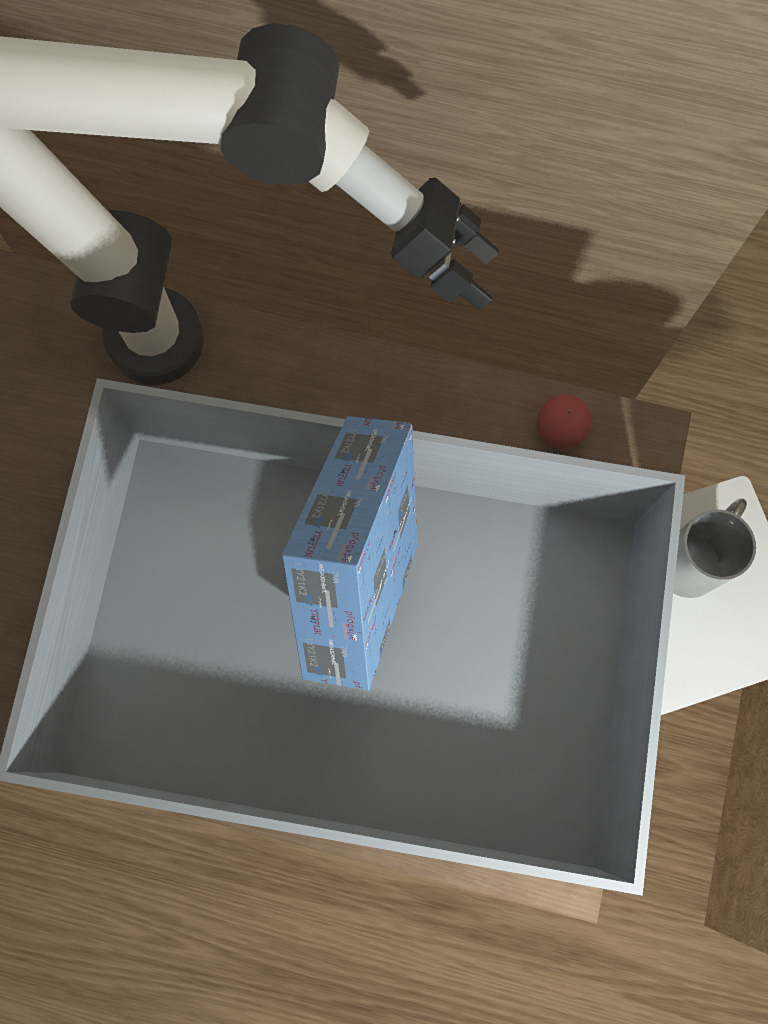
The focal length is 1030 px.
Question: Please verify whether the lens is less than 1000 mm from pixel (525, 367). Return a boolean.
Answer: false

Question: What distance separates the mug at pixel (713, 550) from the camera? Roughly is fine.
Answer: approximately 1180 mm

Question: What's the depth to pixel (520, 468)? Roughly is fine.
Answer: approximately 1069 mm

Question: From the box at pixel (353, 552), how far is the mug at pixel (713, 550)? Roughly is fine.
Answer: approximately 527 mm

Question: How much farther from the camera is pixel (705, 1019) than pixel (488, 461)? Roughly is fine.
Answer: approximately 590 mm

